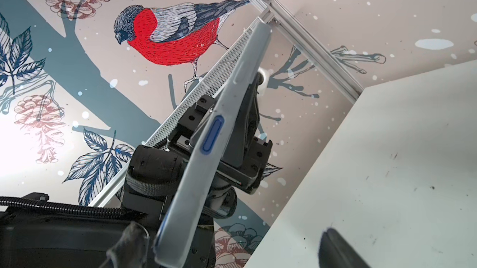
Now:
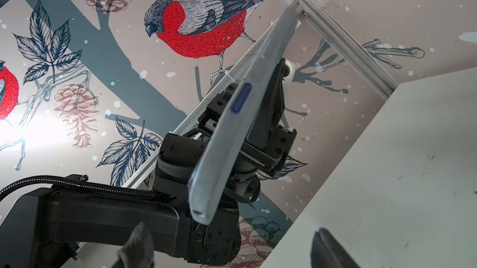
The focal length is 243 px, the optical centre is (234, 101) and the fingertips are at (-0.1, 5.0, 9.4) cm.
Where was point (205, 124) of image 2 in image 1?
[176, 141]
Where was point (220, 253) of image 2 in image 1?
out of view
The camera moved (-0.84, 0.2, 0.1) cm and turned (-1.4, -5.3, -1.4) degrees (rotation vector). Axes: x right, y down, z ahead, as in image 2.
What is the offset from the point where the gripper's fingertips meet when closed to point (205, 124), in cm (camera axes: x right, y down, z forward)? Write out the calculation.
Same point in image 1: (176, 141)
Lens distortion: small
Corrected for the turn = (176, 141) rotated by (1.4, 5.3, 1.4) degrees = (199, 133)
Parallax in y = 133 − 124 = 9 px, too small to triangulate
Estimated depth ≈ 26.8 cm
Right of the camera ≈ -3.1 cm
Down from the camera ≈ 2.4 cm
From the fingertips = (right, down, depth) − fingertips = (-3.1, 2.4, 26.8) − (-0.1, 5.0, 9.4) = (-3.0, -2.6, 17.4) cm
Would closing now pinch that exact spot? no
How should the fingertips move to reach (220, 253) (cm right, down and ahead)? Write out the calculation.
Same point in image 1: out of view, so can't triangulate
Estimated depth ≈ 28.8 cm
Right of the camera ≈ -1.6 cm
Down from the camera ≈ 16.9 cm
From the fingertips = (right, down, depth) − fingertips = (-1.6, 16.9, 28.8) − (-0.1, 5.0, 9.4) = (-1.5, 11.9, 19.4) cm
Would closing now pinch that exact spot? no
